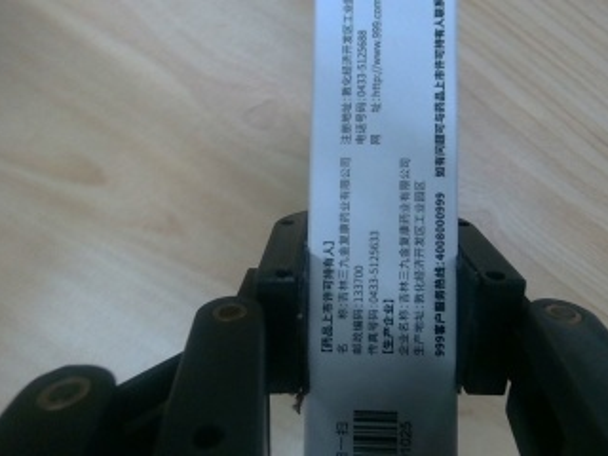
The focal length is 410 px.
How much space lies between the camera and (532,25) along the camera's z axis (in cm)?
18.2

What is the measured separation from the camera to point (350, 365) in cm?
6.9

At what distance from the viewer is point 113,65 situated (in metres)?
0.173

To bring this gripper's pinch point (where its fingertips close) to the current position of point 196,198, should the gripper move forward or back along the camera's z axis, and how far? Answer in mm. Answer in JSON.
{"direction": "forward", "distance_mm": 62}

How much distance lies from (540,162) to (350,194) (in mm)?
150

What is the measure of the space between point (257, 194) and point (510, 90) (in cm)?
12.3

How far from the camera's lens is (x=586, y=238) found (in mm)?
181

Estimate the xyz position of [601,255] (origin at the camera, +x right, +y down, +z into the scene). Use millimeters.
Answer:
(137, 13, 181)

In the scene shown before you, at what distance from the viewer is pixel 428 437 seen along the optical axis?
0.067 metres

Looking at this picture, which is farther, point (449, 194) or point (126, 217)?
point (126, 217)

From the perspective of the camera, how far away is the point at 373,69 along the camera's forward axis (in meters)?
0.073

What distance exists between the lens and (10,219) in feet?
0.555

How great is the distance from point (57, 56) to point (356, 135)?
0.513 feet

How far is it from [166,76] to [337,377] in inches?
5.91

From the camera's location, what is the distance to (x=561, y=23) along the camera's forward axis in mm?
183

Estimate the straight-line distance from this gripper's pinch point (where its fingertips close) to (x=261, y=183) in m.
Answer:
0.076

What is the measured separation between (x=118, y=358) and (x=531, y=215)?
18.6 cm

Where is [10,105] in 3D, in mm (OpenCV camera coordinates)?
(-116, -49, 170)

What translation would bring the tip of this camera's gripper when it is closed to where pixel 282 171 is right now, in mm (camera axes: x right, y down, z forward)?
(-25, -30, 64)

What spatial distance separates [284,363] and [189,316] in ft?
0.358

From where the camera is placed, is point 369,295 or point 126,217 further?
point 126,217

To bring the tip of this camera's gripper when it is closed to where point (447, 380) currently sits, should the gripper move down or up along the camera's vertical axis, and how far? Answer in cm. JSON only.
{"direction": "down", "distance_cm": 1.9}

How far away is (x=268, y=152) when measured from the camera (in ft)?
0.575

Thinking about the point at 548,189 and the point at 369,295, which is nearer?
the point at 369,295

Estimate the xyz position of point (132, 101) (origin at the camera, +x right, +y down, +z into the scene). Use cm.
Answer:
(-7.0, -5.2, 17.3)
